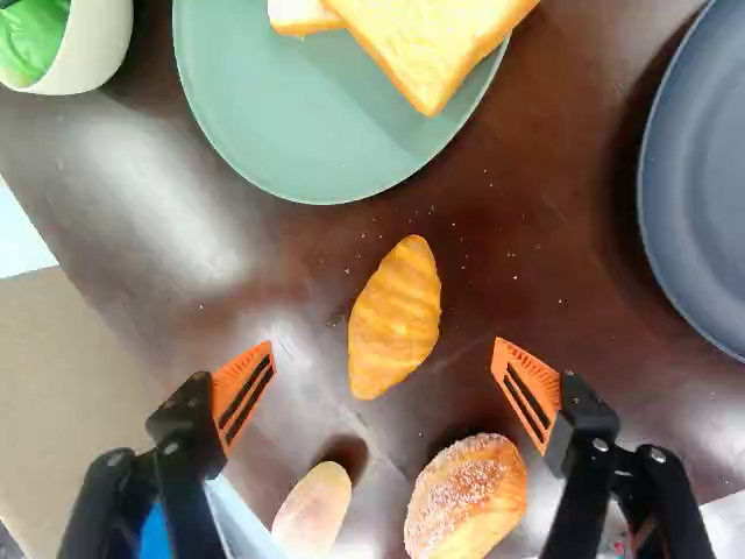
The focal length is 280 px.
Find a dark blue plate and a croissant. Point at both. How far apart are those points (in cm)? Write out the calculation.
Dark blue plate: at (692, 169), depth: about 15.5 cm
Croissant: at (394, 320), depth: about 19.5 cm
Difference in the image plane: about 19.3 cm
Depth difference = 19.5 - 15.5 = 4.0 cm
Distance = sqrt(difference in the image plane^2 + depth difference^2) = sqrt(19.3^2 + 4.0^2) = 19.7 cm
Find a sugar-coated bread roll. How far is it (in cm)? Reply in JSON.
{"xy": [469, 497], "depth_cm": 19.4}
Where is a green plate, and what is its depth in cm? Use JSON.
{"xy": [306, 117], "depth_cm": 21.4}
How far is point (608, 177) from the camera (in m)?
0.177
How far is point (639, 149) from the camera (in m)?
0.169
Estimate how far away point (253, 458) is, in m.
0.337
